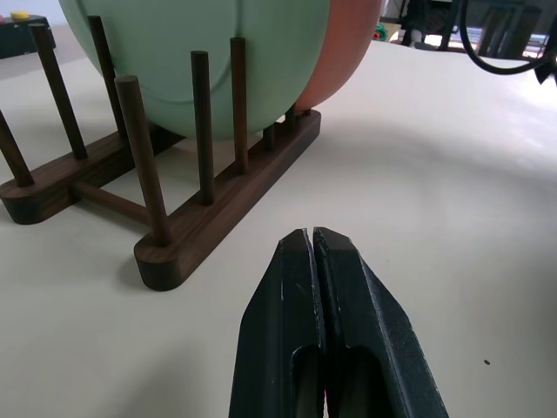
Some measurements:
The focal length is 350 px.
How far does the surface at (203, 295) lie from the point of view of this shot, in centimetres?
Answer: about 16.9 cm
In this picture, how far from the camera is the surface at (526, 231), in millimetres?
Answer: about 219 mm
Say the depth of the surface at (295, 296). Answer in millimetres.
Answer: about 68 mm
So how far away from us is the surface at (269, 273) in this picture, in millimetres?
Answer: about 76 mm
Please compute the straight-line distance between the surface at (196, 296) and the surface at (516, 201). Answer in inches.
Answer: about 9.1 in
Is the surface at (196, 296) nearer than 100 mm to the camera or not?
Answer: nope
